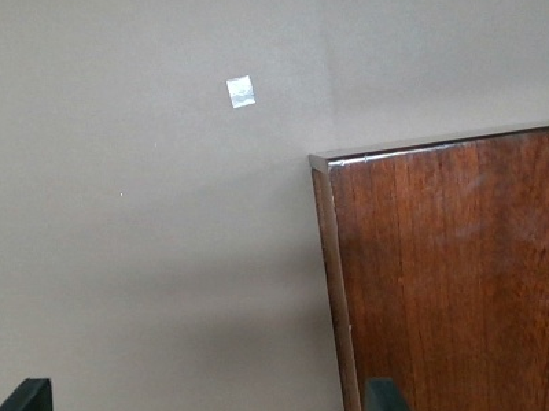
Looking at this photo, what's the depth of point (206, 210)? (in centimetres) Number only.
56.0
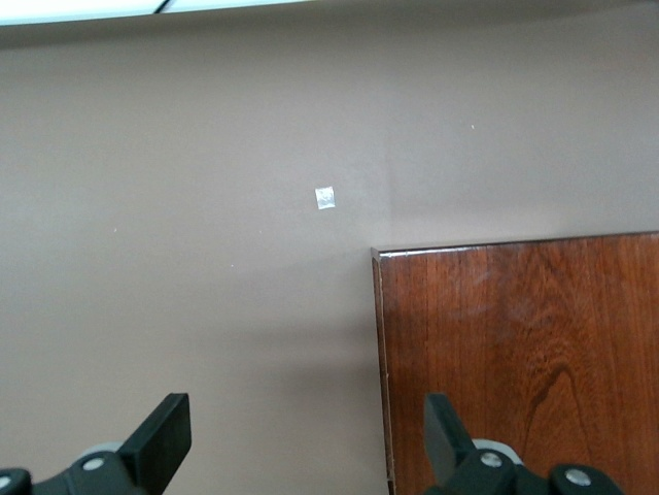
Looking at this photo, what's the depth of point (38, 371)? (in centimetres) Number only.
60.2
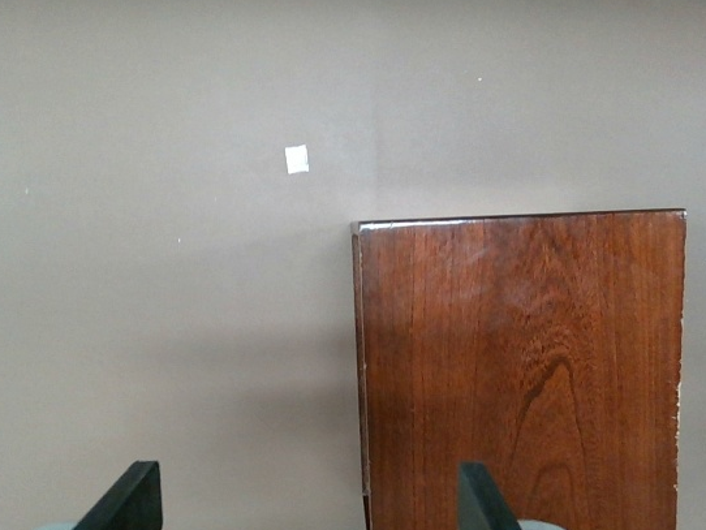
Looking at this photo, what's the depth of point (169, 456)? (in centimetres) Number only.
60.7
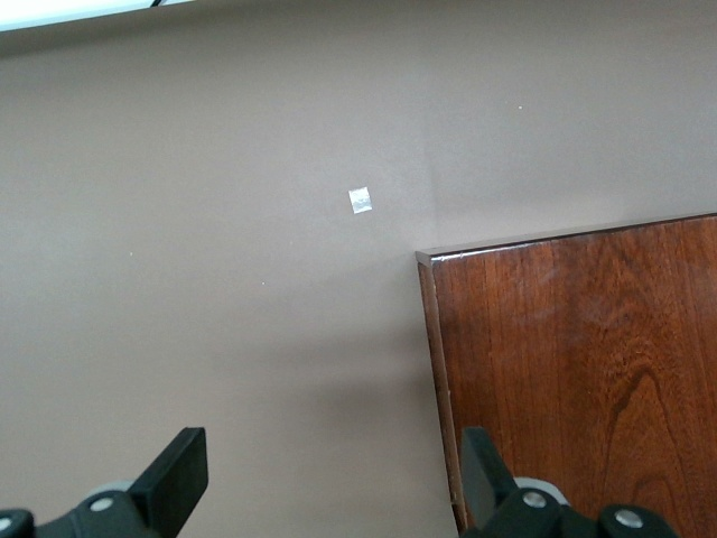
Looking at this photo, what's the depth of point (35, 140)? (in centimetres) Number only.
57.6
